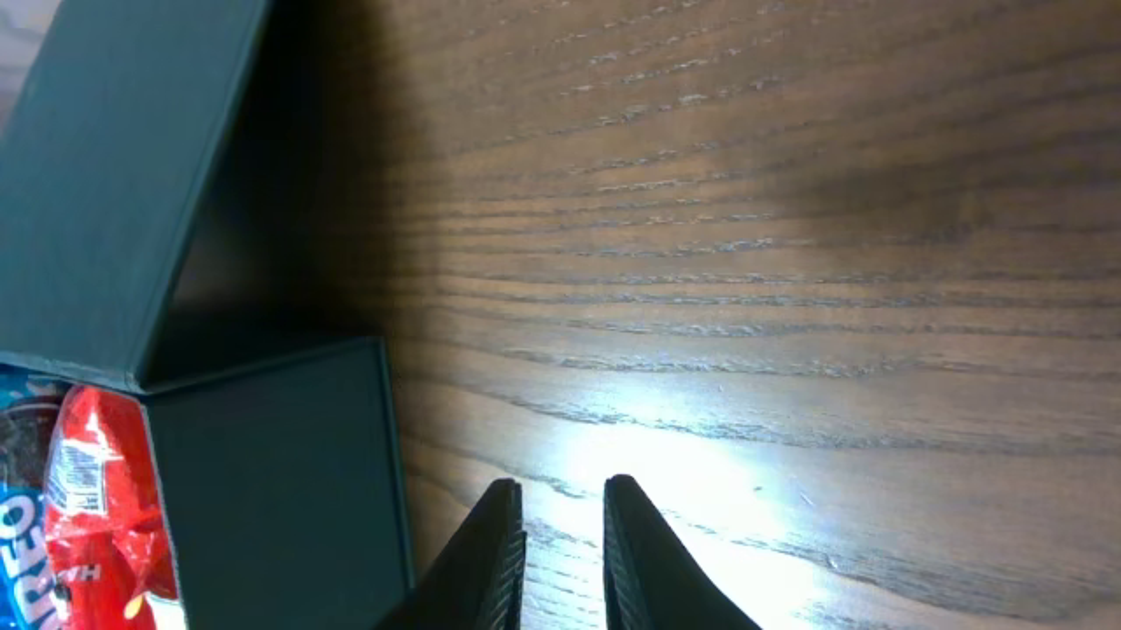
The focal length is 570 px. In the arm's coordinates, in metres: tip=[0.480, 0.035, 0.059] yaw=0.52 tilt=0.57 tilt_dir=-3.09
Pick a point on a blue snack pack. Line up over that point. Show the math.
Blue snack pack: at (32, 392)
Spot straight below the gripper: (681, 403)
Offset right in the image ~ -0.255 m
Offset up in the image ~ -0.025 m
Image right, in the arm's axes = (cos(yaw), sin(yaw)) = (cos(0.52), sin(0.52)) = (0.868, 0.497)
Image up, in the arm's axes = (-sin(yaw), cos(yaw)) = (-0.497, 0.868)
Move = offset right * image right + offset up * image up = -0.255 * (0.868, 0.497) + (-0.025) * (-0.497, 0.868) = (-0.209, -0.148) m
New position = tip + move = (0.480, 0.035) + (-0.209, -0.148) = (0.271, -0.113) m
Length of the move = sqrt((-0.209)**2 + (-0.148)**2) = 0.256 m
Lined up already (within 0.02 m)? 0.256 >= 0.02, so no
